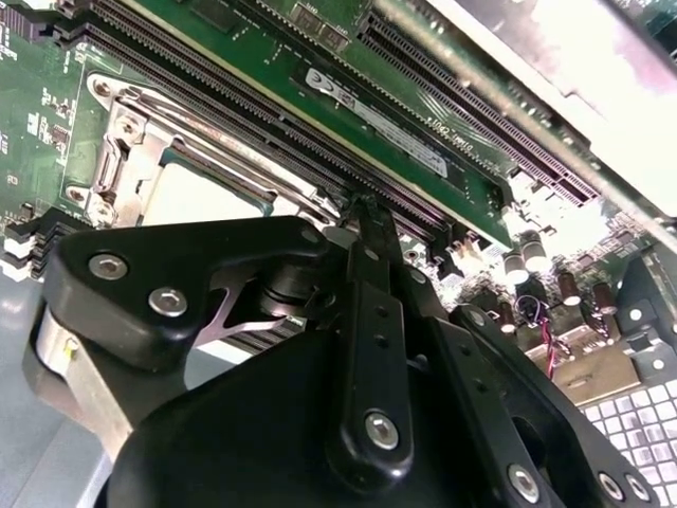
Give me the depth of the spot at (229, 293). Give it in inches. Somewhere near 4.0in.
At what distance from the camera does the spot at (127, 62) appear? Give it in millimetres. Somewhere near 126mm.
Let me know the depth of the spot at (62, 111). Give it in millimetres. Looks like 145mm.
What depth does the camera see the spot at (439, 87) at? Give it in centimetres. It's 11.3cm away.
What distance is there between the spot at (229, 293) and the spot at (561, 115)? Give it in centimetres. About 7.9cm.
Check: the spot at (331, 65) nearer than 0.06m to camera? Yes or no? No
